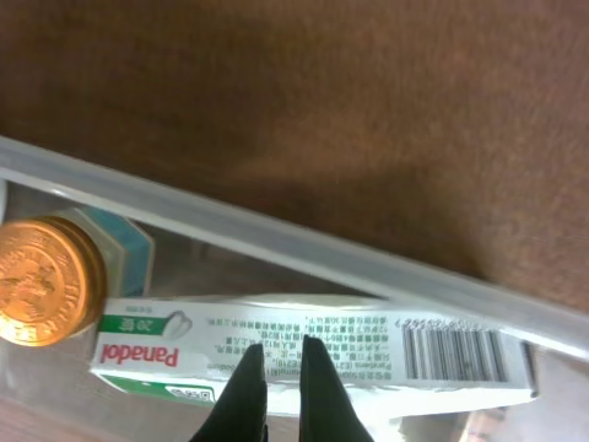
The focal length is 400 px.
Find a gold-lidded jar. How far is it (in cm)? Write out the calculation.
Location: (38, 284)
Opposite edges: (27, 220), (46, 344)
Span in the image = √((46 − 27)² + (344 − 220)²) = 125 px
Physical span ≈ 3.8 cm
Distance = focal length × physical span ÷ span in the image = 400 × 3.8 ÷ 125 = 12.2 cm
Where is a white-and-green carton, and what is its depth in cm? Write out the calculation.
Location: (422, 362)
Opposite edges: (97, 340), (532, 371)
Span in the image = √((532 − 97)² + (371 − 340)²) = 436 px
Physical span ≈ 12.5 cm
Distance = focal length × physical span ÷ span in the image = 400 × 12.5 ÷ 436 = 11.5 cm
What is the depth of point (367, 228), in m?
0.162
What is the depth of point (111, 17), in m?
0.166
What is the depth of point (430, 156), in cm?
15.8
